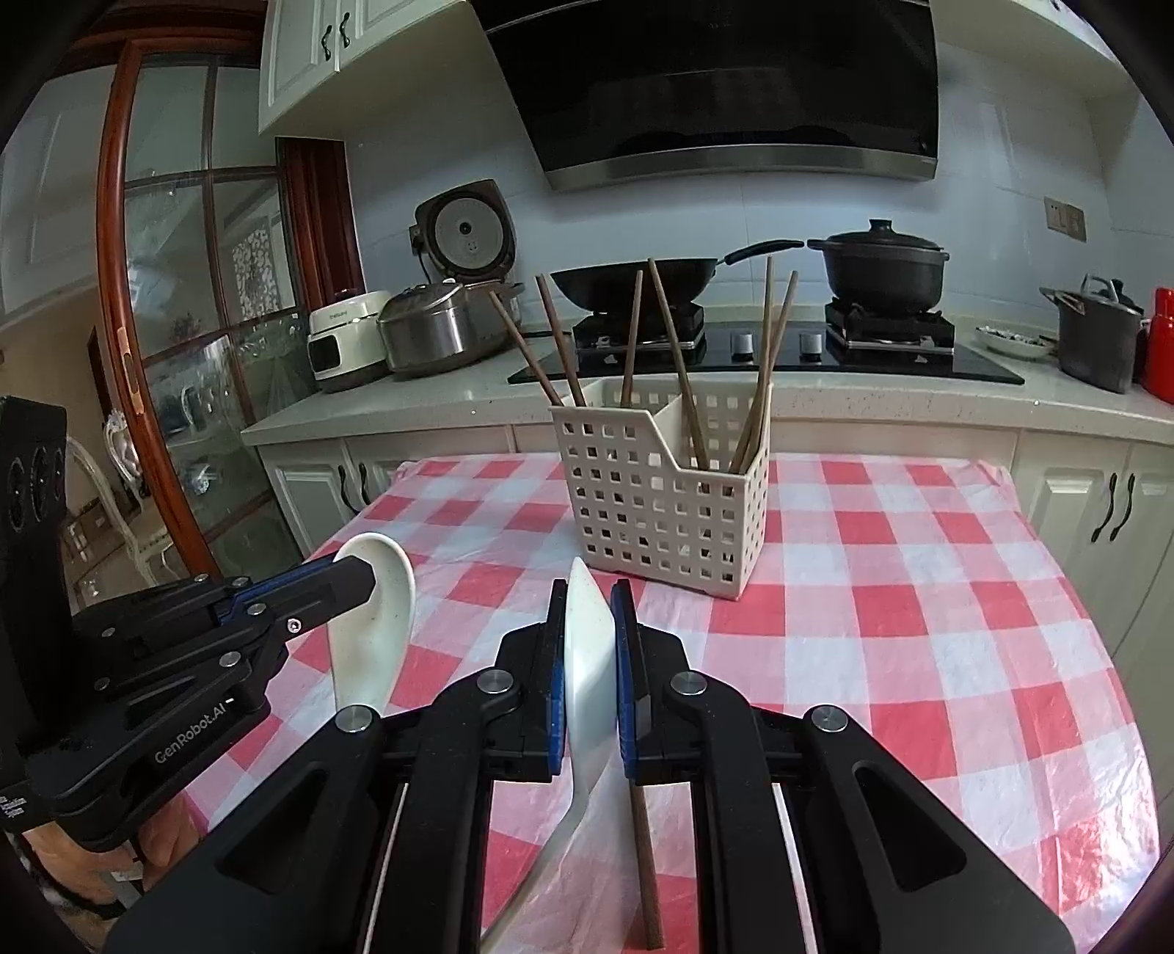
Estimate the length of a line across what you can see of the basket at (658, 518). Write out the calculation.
Real size ~ 16.2 cm
Edges: (655, 580), (661, 379)
Size in the image = sqrt((661 - 655)**2 + (580 - 379)**2) = 201 px
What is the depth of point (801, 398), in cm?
47.8
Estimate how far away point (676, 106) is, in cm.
66.2
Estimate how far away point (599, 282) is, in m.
0.699
